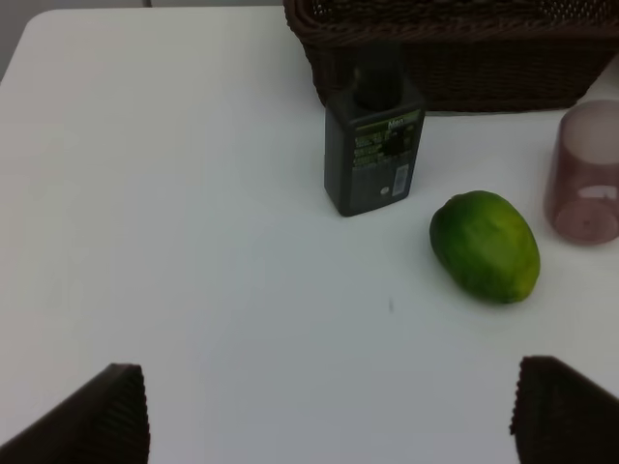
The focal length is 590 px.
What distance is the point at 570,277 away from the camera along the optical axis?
367 millimetres

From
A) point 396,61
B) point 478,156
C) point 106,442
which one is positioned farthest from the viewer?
point 478,156

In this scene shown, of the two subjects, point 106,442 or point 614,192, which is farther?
point 614,192

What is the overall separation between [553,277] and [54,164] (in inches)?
14.05

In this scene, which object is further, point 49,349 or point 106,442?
point 49,349

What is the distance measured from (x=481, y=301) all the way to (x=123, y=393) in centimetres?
29.7

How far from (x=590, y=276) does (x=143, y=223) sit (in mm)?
291

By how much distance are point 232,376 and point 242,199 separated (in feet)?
0.441

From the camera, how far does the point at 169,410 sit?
31.6 centimetres

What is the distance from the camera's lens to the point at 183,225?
0.400m

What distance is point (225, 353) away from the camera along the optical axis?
0.337 m

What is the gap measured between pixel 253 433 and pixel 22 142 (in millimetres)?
298

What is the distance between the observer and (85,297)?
1.196ft

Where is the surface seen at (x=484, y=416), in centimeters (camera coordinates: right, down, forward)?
(9.3, 9.9, 31.1)

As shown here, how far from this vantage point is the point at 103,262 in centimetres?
38.1

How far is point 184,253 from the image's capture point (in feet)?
1.262

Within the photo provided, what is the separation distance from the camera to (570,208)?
0.362m

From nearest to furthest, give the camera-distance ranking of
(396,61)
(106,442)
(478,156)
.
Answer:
(106,442) → (396,61) → (478,156)

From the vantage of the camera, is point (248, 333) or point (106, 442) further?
point (248, 333)

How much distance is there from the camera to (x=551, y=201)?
376 millimetres

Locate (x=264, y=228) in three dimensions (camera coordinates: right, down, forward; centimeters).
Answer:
(-2.9, 0.1, 39.8)

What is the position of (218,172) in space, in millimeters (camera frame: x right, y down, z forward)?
(-66, -41, 433)

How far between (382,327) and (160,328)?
13.1 centimetres
